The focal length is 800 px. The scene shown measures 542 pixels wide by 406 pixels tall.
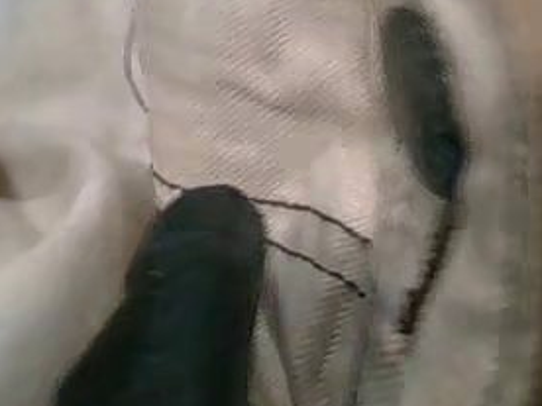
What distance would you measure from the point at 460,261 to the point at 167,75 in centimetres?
7.7

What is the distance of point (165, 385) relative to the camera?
0.207 feet

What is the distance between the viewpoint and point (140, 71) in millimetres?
148

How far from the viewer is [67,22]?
0.163 m

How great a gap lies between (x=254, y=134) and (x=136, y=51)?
4.5 centimetres

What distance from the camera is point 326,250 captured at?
0.327 feet

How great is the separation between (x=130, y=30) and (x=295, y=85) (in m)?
0.057

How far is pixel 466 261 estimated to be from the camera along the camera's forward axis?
6.2 centimetres

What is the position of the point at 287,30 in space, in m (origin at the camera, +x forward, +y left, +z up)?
(0.111, -0.002, 0.024)

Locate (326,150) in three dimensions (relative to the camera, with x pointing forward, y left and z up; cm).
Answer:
(10.3, -0.7, 0.7)

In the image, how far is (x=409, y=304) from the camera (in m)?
0.068

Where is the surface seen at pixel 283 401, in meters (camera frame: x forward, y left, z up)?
(0.100, -0.001, -0.025)

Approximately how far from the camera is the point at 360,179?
0.319 ft

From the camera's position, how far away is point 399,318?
0.069 metres

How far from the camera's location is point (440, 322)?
0.064 m
